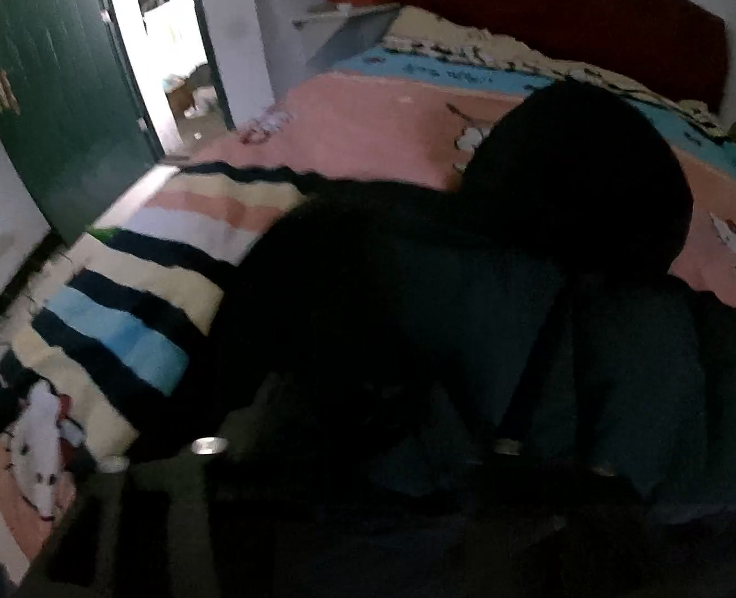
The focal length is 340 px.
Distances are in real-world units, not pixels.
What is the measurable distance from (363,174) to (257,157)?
0.19m

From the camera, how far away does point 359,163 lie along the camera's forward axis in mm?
445

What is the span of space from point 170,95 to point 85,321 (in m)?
2.58

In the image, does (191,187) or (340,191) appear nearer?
(340,191)

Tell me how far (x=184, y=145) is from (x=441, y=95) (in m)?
1.80

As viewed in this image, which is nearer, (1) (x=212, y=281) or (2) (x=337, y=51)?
(1) (x=212, y=281)

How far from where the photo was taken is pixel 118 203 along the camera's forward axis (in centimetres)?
146.3

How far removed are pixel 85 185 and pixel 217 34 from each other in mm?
1058

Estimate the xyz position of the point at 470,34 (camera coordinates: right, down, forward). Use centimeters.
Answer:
(40.9, -102.7, 99.2)

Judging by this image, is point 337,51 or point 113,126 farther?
point 113,126

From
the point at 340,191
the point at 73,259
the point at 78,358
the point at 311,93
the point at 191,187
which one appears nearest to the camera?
the point at 78,358

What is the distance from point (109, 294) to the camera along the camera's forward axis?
33.5 centimetres

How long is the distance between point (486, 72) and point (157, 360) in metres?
1.06

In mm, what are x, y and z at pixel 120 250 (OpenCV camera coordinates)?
(-353, -68, 392)

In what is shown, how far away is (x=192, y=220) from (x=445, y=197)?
313mm

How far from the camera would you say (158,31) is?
65.42 inches

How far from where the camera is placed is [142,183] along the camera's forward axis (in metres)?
1.55

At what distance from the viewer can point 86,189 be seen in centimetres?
126.1

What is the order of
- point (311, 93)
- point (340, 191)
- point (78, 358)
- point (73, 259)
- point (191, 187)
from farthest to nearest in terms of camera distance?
1. point (73, 259)
2. point (311, 93)
3. point (191, 187)
4. point (340, 191)
5. point (78, 358)

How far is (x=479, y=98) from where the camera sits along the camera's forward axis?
65.9 centimetres

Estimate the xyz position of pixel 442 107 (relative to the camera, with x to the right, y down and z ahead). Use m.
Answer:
(0.156, -0.390, 0.611)

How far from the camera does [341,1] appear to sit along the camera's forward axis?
38.68 inches

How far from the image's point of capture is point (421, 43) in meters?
0.97
